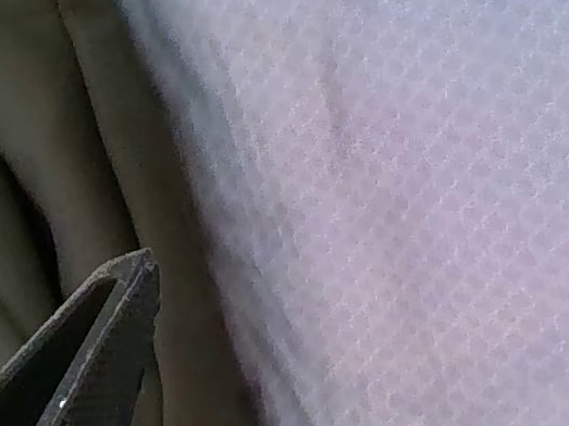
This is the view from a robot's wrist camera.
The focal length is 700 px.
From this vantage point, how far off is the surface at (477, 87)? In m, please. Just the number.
0.222

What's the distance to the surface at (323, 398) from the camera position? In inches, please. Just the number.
10.4

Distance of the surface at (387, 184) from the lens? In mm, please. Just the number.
244

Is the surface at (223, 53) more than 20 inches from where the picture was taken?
No

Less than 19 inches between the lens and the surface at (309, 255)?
Yes

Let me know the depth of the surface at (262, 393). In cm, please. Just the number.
27.8

